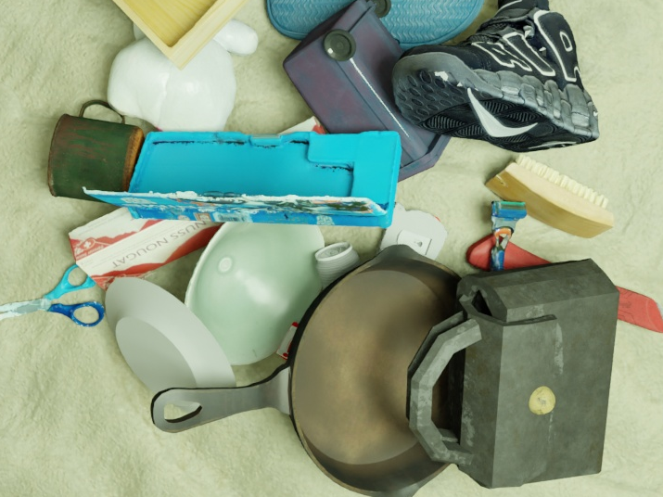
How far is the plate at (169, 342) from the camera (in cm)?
82.8
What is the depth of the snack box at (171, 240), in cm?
84.9
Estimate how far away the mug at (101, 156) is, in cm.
86.1
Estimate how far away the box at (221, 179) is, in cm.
74.4
